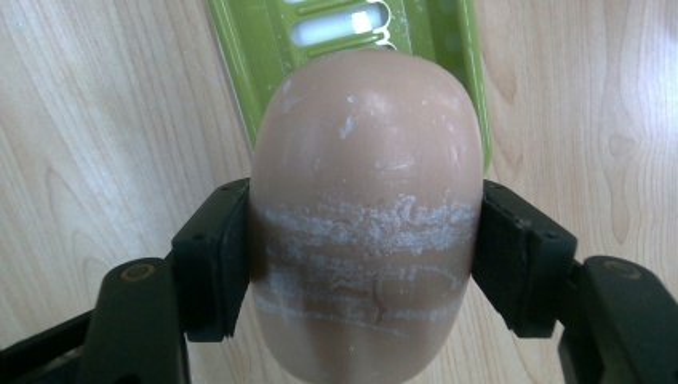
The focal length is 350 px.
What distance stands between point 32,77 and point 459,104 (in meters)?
0.180

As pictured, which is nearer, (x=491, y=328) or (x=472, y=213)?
(x=472, y=213)

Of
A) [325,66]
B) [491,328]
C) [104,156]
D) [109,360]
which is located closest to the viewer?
[109,360]

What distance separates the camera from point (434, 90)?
0.218 feet

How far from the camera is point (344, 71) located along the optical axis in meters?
0.066

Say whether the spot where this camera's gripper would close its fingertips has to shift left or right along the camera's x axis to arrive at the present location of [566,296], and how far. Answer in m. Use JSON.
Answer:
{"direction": "right", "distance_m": 0.034}

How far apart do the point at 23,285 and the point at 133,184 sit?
77 millimetres

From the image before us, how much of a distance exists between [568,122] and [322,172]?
164 mm

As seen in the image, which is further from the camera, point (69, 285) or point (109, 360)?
point (69, 285)

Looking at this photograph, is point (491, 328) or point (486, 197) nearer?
point (486, 197)

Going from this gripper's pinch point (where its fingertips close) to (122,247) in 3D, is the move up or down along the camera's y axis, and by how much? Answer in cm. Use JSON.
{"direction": "down", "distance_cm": 2.1}

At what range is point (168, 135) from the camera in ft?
0.525

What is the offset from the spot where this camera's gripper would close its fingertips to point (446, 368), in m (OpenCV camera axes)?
(0.053, 0.095, 0.086)

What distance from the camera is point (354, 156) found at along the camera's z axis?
6.3 cm

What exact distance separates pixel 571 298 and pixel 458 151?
1.35 inches

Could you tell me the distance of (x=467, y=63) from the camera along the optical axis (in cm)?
13.0

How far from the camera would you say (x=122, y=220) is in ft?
0.549

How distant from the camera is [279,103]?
2.75 inches

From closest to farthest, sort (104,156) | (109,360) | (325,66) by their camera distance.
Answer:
(109,360) → (325,66) → (104,156)

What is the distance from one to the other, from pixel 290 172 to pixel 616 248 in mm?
209

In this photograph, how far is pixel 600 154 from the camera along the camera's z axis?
0.585 ft

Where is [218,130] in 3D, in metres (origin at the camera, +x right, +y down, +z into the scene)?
(-0.056, -0.028, 0.161)

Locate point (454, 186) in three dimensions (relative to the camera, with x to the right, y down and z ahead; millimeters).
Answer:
(22, -1, 67)

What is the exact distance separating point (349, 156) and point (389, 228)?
0.015 meters

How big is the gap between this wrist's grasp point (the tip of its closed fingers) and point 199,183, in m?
0.093

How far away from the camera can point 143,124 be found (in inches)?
6.22

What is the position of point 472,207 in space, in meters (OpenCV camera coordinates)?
(0.028, 0.003, 0.072)
